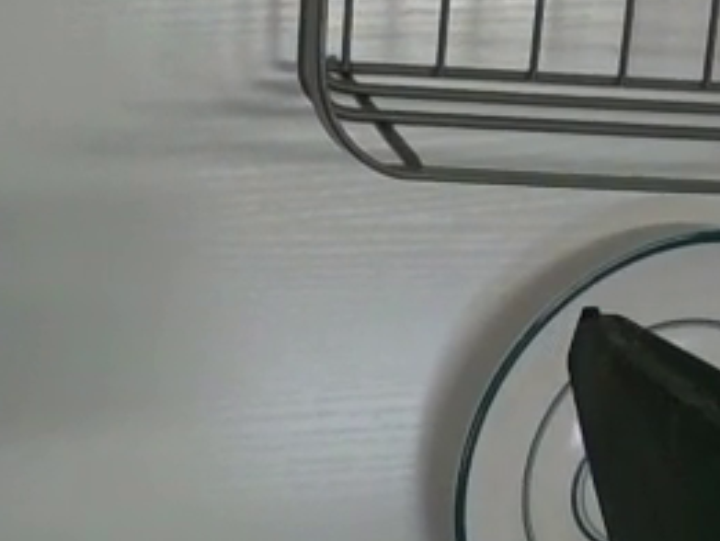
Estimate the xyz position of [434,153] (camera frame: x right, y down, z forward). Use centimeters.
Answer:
(2.4, -3.8, 35.0)

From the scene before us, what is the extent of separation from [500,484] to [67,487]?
5.79 inches

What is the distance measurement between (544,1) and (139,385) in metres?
0.178

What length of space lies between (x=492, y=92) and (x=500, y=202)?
37 mm

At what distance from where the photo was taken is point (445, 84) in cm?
34.6

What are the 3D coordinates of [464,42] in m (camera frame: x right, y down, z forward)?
(0.033, -0.073, 0.343)

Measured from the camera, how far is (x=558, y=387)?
38.2 cm

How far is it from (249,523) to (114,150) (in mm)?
132

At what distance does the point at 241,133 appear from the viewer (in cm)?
33.0

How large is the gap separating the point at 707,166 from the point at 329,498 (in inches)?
6.76

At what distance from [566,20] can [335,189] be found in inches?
3.69

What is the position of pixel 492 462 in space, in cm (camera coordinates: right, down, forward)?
(4.5, 6.5, 38.1)

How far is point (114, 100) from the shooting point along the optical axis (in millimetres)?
317

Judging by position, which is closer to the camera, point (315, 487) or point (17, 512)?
point (17, 512)

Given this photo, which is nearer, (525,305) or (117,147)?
(117,147)

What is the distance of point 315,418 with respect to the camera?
1.181 feet

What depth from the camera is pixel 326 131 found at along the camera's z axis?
1.089ft

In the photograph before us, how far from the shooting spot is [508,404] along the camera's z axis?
377mm

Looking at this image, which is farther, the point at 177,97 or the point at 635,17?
the point at 635,17

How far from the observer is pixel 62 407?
0.336 m

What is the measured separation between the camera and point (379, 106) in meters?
0.342
